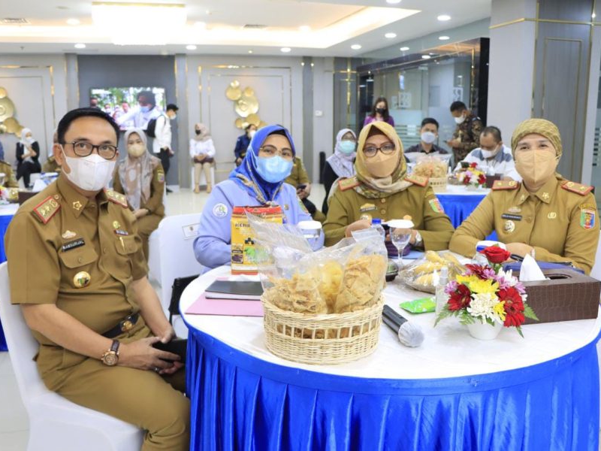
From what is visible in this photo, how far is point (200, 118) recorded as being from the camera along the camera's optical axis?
1358cm

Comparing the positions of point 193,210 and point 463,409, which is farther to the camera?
point 193,210

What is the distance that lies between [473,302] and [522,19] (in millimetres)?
6837

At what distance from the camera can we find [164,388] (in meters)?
1.84

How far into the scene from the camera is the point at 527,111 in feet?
24.5

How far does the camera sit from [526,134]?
2.73m

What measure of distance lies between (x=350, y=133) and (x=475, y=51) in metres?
3.96

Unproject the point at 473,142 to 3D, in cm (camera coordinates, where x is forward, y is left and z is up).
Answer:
(797, -256, 123)

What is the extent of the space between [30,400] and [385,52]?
1181 cm

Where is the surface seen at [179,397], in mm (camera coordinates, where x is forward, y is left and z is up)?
(1861, 420, -594)

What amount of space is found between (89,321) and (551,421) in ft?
4.95

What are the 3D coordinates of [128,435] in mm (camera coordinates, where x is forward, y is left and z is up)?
(1754, 560, -685)

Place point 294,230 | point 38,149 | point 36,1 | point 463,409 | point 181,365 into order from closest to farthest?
point 463,409 < point 294,230 < point 181,365 < point 36,1 < point 38,149

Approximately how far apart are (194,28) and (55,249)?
10.4 m

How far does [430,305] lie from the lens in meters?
1.79

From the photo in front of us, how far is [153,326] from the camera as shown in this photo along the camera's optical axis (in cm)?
220

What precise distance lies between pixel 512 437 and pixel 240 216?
122cm

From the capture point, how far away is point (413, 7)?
8103mm

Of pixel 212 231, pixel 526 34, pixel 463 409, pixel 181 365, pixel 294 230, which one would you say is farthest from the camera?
pixel 526 34

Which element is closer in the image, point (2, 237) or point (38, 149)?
point (2, 237)

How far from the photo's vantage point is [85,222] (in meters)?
1.96

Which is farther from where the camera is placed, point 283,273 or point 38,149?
point 38,149

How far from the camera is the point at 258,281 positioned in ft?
6.78
